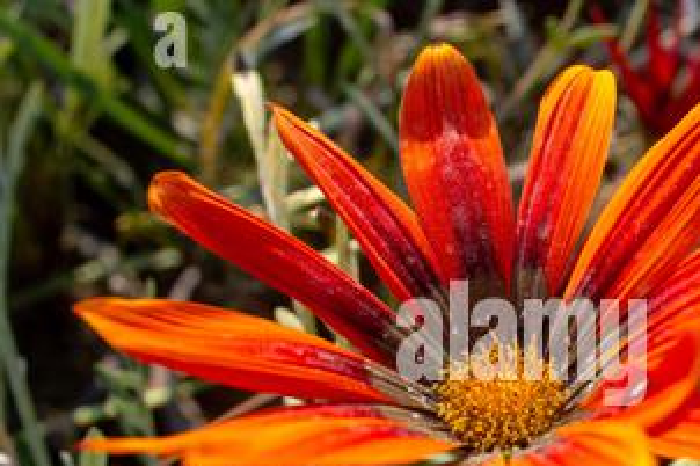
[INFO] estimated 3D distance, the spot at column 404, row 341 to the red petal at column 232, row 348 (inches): 1.2
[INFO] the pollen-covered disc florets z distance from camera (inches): 9.9
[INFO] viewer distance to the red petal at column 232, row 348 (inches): 9.1
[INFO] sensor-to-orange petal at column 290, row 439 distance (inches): 8.5
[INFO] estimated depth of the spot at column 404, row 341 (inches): 10.2
